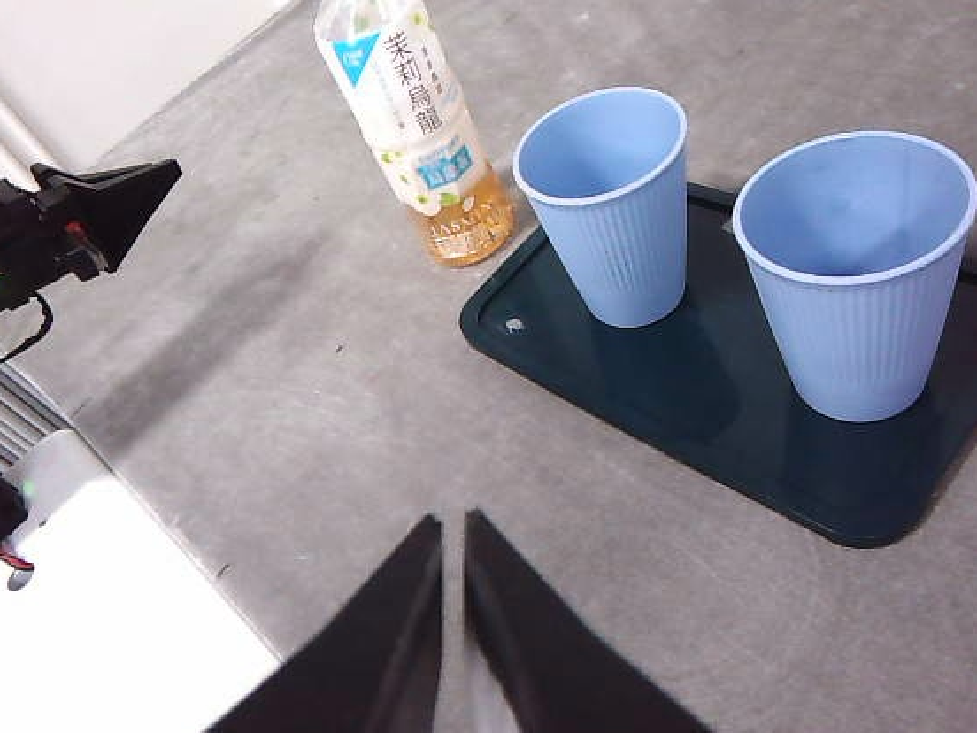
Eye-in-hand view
will need to grip the cups, how wide is it
2.9 in.

length the cups please
4.8 in.

The cups is how far from the camera?
14.0 in.

